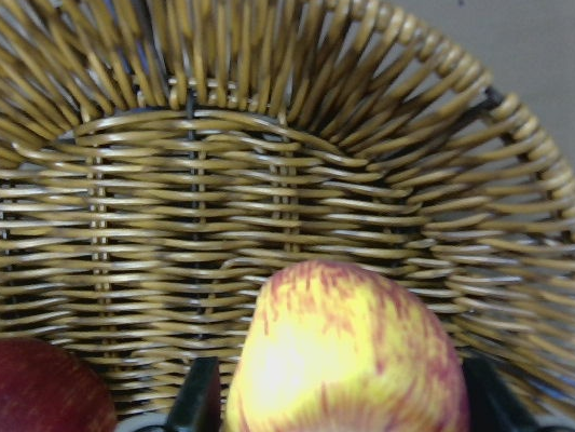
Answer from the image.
[INFO] 3D distance between point (466, 320) and point (255, 32): 12.4 centimeters.
[INFO] est. distance point (404, 323) to point (318, 14): 7.7 centimeters.
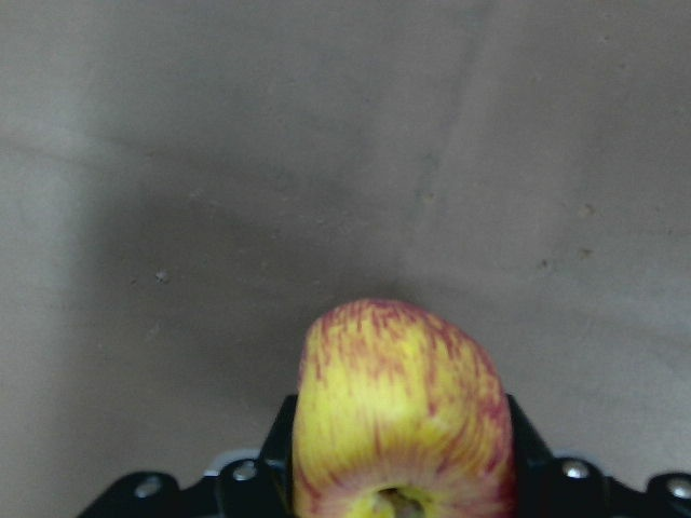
[INFO] 3D distance between point (278, 445) and point (3, 304): 11.8 centimeters.
[INFO] est. distance point (7, 235) to point (179, 29): 8.8 centimeters.
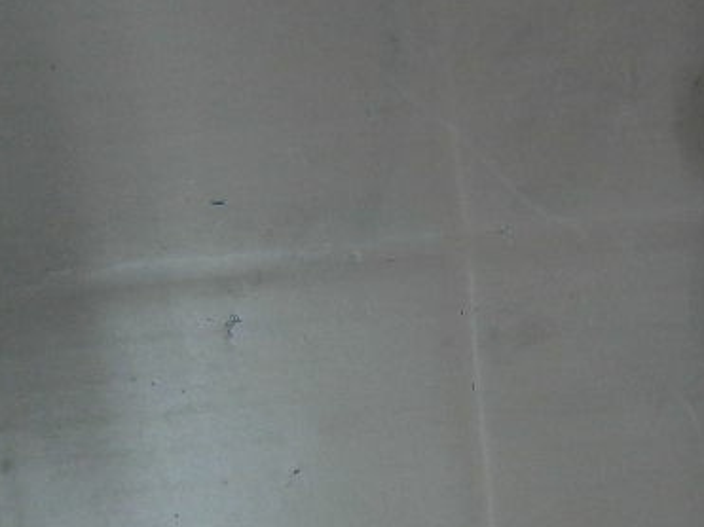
[INFO] 3D distance between point (181, 319) and point (185, 461): 7.4 centimeters.
[INFO] est. distance point (598, 237) to point (116, 454): 26.8 centimeters.
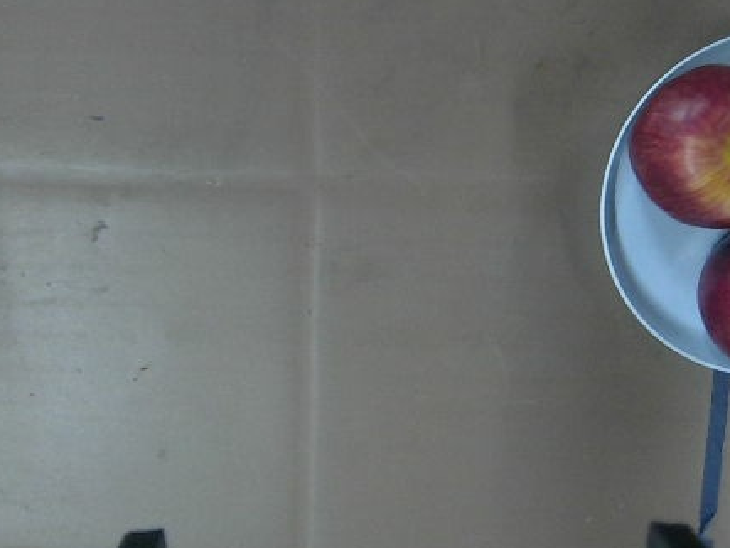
[INFO] 3D distance between point (225, 225) and point (675, 231): 24.6 centimeters.
[INFO] est. distance point (452, 300) to point (225, 83): 17.3 centimeters.
